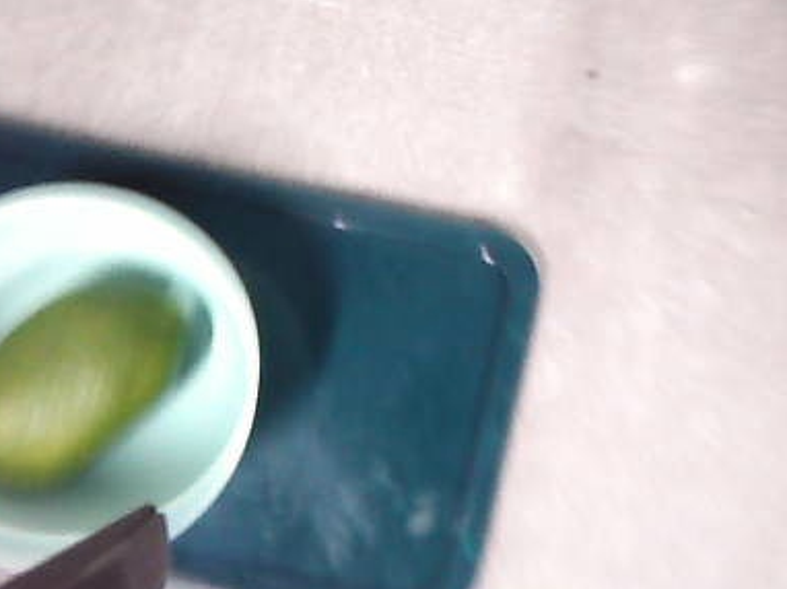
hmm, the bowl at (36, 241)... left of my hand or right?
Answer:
left
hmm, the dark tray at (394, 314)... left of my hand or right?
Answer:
left
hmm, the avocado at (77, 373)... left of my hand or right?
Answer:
left
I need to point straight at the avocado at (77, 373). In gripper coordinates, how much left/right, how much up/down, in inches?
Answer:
Go 5.3 in left and 2.2 in down.
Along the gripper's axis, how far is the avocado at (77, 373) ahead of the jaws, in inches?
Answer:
6.7 in or so.
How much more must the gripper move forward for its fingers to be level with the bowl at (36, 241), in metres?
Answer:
Roughly 0.191 m ahead of the tips.
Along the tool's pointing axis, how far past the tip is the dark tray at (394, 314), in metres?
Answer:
Still 0.232 m.
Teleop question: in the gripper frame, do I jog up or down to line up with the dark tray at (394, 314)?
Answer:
It's down in the gripper's frame.
